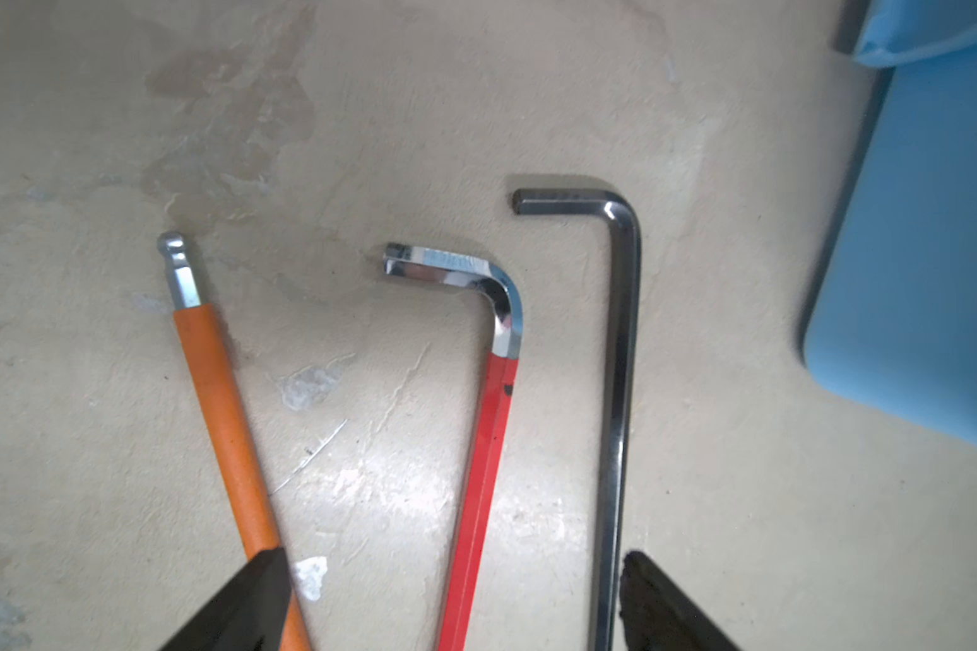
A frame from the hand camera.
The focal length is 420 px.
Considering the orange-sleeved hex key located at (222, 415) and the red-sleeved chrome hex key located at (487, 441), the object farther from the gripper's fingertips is the orange-sleeved hex key.
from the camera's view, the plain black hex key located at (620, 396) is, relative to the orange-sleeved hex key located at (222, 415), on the right.
